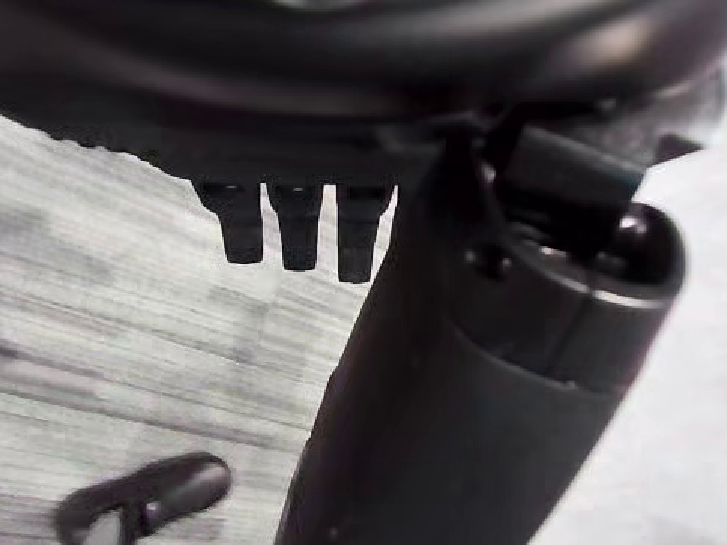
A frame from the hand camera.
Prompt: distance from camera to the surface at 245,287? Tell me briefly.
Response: 69.4 cm from the camera.

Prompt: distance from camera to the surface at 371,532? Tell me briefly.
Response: 7.8 cm from the camera.

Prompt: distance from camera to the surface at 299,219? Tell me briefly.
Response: 15.0 cm from the camera.

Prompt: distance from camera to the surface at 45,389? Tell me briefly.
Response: 55.2 cm from the camera.

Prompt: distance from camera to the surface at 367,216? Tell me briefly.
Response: 14.7 cm from the camera.

